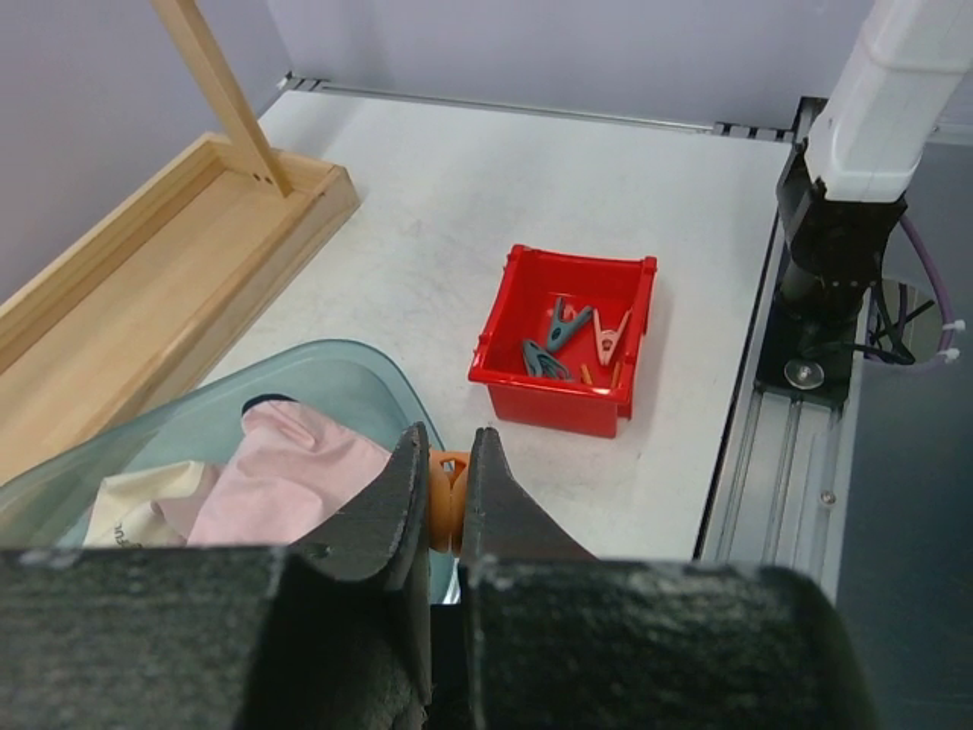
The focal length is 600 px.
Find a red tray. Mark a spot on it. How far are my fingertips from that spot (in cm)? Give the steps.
Where the fingertips would meet: at (463, 440), depth ≈ 14.9 cm
Red tray: at (610, 285), depth ≈ 54.7 cm
Forward = object depth - fingertip depth = 54.7 - 14.9 = 39.8 cm
Right of the fingertips ≈ 12.1 cm
Down from the fingertips ≈ -9.6 cm
Distance = √(forward² + right² + down²) = √(39.8² + 12.1² + (-9.6)²) = 42.7 cm
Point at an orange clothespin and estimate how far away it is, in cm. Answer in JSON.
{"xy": [605, 338], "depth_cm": 52.0}
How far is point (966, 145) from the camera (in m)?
0.604
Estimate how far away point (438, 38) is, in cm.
79.8
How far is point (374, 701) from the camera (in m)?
0.058
